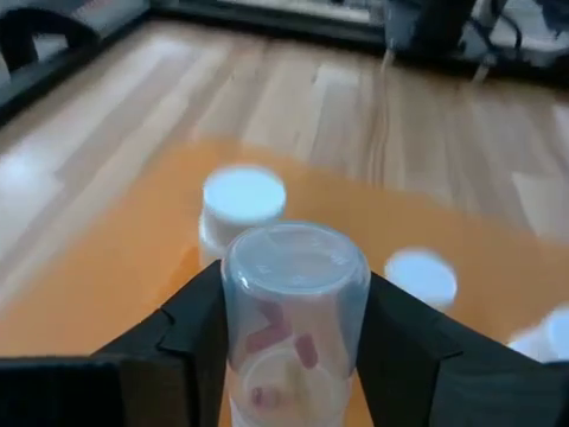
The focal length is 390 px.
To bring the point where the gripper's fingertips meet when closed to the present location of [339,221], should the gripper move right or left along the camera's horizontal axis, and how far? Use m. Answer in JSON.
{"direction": "right", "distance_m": 0.035}

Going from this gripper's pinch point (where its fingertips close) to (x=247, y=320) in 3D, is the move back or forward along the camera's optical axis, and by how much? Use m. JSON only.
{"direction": "back", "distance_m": 0.026}

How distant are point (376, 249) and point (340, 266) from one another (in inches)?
6.89

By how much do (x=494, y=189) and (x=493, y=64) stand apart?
22.5 centimetres

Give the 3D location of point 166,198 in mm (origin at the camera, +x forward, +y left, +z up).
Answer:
(265, 83, 10)

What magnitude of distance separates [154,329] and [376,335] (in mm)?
46

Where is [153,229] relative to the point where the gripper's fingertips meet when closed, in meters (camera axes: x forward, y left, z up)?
(0.132, 0.087, 0.010)

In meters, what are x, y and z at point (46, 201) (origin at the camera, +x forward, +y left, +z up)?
(0.250, 0.162, 0.008)

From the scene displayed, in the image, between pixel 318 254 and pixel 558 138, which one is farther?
pixel 558 138

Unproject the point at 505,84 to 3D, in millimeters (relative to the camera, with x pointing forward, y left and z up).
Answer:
(477, -264, 154)

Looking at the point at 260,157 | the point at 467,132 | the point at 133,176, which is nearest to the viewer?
the point at 133,176

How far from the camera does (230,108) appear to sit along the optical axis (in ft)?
1.204

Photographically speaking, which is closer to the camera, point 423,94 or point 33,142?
point 33,142

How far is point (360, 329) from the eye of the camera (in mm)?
91

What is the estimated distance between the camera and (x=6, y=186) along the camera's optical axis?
0.833ft

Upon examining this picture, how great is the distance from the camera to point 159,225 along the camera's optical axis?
9.63 inches

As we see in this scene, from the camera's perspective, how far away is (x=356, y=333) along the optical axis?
89 millimetres

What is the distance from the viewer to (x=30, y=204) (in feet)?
0.803

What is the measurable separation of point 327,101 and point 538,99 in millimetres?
256

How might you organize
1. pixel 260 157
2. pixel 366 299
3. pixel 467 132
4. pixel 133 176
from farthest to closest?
pixel 467 132 → pixel 260 157 → pixel 133 176 → pixel 366 299

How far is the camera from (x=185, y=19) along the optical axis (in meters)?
0.514

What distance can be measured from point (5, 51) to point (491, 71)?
1.816 ft

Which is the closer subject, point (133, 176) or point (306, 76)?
point (133, 176)

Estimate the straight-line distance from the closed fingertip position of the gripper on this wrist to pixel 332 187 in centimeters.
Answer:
19.4

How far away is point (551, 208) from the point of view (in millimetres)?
311

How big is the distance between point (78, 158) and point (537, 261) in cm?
33.7

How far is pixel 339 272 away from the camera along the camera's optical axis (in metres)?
0.085
